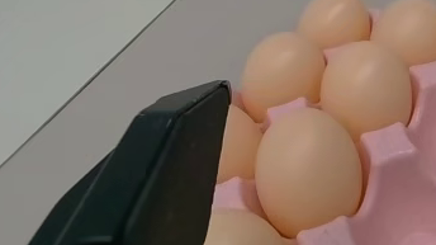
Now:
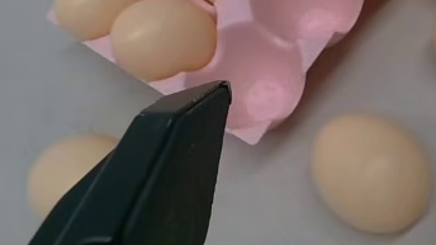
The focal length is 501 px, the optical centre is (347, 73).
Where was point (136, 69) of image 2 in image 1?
out of view
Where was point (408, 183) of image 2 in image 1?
out of view
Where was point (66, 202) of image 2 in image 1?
on the gripper
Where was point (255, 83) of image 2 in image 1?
out of view
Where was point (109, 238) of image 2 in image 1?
on the gripper
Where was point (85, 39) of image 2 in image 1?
out of view
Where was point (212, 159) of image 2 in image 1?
on the gripper
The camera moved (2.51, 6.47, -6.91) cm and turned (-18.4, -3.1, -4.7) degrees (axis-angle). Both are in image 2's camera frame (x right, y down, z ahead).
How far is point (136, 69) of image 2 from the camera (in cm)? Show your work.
Match in image 1: out of view, so can't triangulate
Depth: about 20.4 cm
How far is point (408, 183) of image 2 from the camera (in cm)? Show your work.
Match in image 1: out of view, so can't triangulate
Depth: about 16.8 cm
